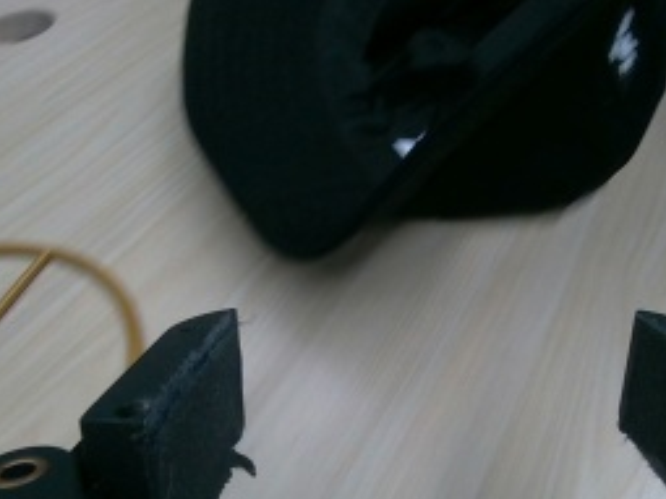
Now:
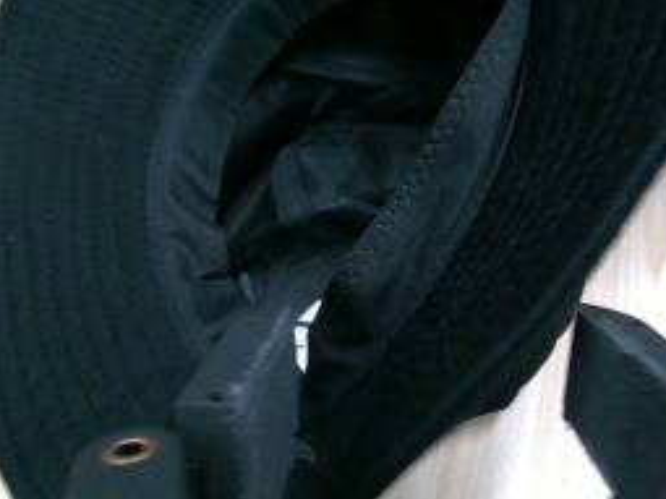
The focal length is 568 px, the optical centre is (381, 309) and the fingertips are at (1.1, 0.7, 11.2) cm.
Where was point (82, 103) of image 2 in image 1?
out of view
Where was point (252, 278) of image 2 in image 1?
[384, 105]
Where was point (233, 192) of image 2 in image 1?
[381, 46]
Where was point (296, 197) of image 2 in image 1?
[429, 52]
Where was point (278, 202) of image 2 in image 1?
[414, 55]
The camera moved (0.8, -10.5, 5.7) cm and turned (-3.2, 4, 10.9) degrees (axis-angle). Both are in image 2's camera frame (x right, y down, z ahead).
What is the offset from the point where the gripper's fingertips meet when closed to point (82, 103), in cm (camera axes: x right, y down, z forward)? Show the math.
Match in image 1: out of view, so can't triangulate
Depth by eye ≈ 21.2 cm
Right of the camera ≈ -11.3 cm
Down from the camera ≈ -7.8 cm
Offset = (right, down, depth) - fingertips = (-11.3, -7.8, 21.2) - (1.1, 0.7, 11.2) = (-12.4, -8.5, 10.0) cm
Between the fingers? no
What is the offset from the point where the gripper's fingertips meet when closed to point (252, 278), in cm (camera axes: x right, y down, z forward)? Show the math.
Match in image 1: (384, 105)
Lens distortion: small
Without the rotation = (384, 105) rotated by (3.2, -4, -10.9) degrees = (301, 75)
Disparity in y = 75 - 278 = -203 px
Pixels from centre = 75 - 309 = -234 px
Depth = (focal length * move down - pixels from centre * move ahead) / disparity = (568 * (-10.5) - (-234) * 5.7) / (-203) = (-5964 - (-1333.8)) / (-203) = -4630.2 / (-203) = 22.8 cm
Right of the camera = (x - centre x) * depth / focal length = (252 - 381) * 22.8 / 568 = -5.2 cm
Down from the camera = (y - centre y) * depth / focal length = (278 - 309) * 22.8 / 568 = -1.2 cm
Offset = (right, down, depth) - fingertips = (-5.2, -1.2, 22.8) - (1.1, 0.7, 11.2) = (-6.3, -1.9, 11.6) cm
Between the fingers? no
